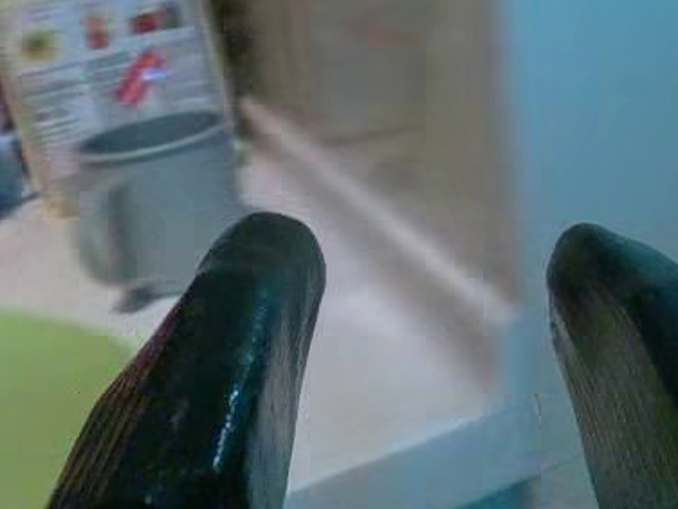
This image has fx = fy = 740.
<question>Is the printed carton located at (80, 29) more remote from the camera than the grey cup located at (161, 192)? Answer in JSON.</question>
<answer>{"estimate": true}</answer>
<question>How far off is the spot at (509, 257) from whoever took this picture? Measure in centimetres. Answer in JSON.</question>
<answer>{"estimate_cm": 24.9}</answer>
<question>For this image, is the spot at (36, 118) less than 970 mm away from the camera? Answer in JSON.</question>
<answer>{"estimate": true}</answer>
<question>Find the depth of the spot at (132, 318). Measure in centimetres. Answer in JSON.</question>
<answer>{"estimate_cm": 37.2}</answer>
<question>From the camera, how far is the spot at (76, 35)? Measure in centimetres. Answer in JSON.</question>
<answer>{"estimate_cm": 49.2}</answer>
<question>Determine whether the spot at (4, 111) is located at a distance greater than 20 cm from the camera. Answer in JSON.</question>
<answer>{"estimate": true}</answer>
